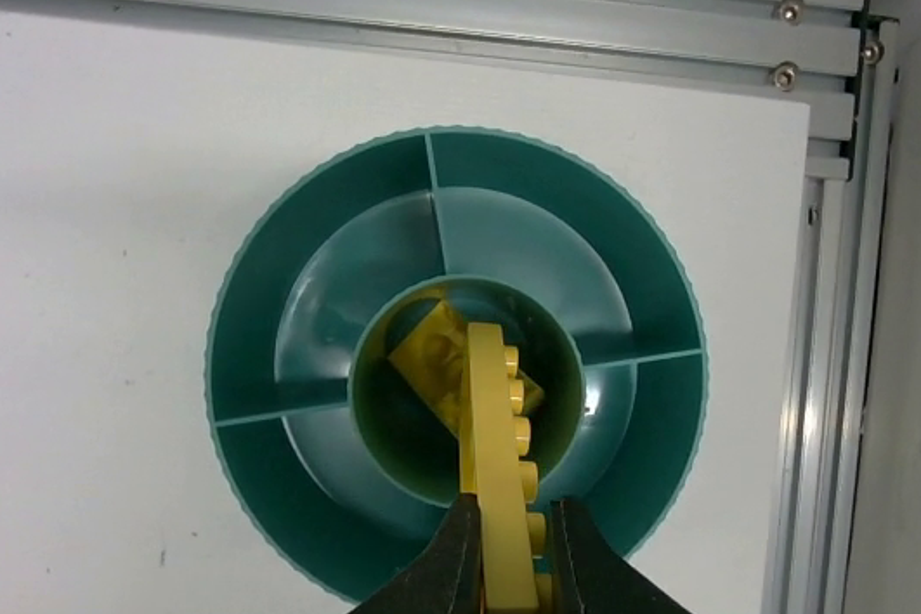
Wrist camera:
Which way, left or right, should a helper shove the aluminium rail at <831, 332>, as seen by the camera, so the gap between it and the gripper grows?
right
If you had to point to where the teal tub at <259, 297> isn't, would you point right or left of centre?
right
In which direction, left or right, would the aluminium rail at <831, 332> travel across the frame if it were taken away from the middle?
right
